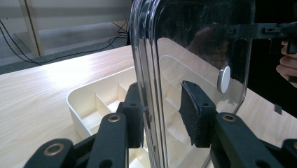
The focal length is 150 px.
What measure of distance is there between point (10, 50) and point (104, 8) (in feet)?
3.014

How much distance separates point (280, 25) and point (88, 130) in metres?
0.343

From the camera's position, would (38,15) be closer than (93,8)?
Yes

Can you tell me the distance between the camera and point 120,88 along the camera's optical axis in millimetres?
333

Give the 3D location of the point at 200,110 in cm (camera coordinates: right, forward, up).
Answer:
(2.6, 7.3, -1.3)

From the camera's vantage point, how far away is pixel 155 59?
0.073m

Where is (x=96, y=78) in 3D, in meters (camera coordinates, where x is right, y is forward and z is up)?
(-0.134, 0.399, 0.013)

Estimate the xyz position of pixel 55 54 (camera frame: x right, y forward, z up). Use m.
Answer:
(-0.911, 1.478, 0.290)

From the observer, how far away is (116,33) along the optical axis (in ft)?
6.752

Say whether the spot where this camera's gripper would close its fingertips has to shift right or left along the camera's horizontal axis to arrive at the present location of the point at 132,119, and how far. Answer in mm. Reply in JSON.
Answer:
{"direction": "left", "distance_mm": 18}

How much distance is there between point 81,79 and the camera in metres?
0.384

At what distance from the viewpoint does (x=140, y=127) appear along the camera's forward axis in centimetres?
7.8

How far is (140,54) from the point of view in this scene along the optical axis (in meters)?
0.073

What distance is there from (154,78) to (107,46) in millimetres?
1905

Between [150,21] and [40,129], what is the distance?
11.83 inches

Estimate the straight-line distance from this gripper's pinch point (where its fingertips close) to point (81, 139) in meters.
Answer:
0.226

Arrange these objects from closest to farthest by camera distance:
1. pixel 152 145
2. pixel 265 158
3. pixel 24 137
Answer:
pixel 265 158 → pixel 152 145 → pixel 24 137

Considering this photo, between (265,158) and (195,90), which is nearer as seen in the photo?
(265,158)

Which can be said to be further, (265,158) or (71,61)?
(71,61)

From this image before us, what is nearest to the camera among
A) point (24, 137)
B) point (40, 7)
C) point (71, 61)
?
point (24, 137)

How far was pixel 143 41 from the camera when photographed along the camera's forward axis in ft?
0.229

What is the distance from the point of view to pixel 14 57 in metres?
1.263

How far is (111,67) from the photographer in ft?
1.472

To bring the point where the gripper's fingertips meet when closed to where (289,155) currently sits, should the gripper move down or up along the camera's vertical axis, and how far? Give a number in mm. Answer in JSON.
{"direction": "down", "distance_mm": 19}

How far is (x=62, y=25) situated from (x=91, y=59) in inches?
46.36

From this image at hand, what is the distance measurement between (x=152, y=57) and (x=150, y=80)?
0.011 m

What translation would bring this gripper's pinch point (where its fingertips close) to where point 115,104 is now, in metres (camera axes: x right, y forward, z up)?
(-0.085, 0.232, -0.041)
